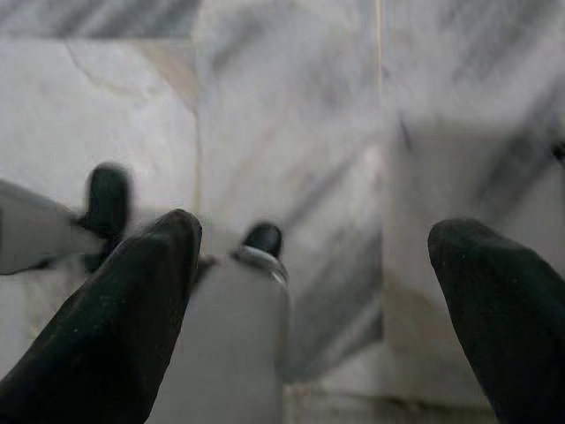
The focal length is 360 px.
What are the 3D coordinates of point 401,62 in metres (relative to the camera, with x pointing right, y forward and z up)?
(0.206, 0.607, 0.255)

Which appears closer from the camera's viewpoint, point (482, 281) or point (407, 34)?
point (482, 281)

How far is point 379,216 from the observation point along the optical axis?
61.6 centimetres

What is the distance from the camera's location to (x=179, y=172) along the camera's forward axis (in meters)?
0.611

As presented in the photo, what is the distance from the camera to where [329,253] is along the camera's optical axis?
61.7 centimetres

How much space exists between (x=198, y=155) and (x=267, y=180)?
125 mm

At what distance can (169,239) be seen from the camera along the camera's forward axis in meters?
0.079

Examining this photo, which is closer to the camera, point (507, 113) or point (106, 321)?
point (106, 321)

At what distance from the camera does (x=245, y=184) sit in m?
0.612

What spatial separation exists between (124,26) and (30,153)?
0.885ft

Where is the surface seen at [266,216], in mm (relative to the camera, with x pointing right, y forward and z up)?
(-24, 614, -9)

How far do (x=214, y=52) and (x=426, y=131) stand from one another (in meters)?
0.385

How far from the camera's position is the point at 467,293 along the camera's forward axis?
82 millimetres

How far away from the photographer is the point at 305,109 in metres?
0.607

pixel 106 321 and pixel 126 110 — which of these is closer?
pixel 106 321

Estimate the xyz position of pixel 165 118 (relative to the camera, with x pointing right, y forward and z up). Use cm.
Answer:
(-19.5, 60.8, 15.7)

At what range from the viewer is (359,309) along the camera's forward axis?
0.622 m

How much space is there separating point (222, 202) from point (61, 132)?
11.88 inches

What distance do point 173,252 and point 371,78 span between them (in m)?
0.605

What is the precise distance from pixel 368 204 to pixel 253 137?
0.745 ft

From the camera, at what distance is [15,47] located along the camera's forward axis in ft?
1.994
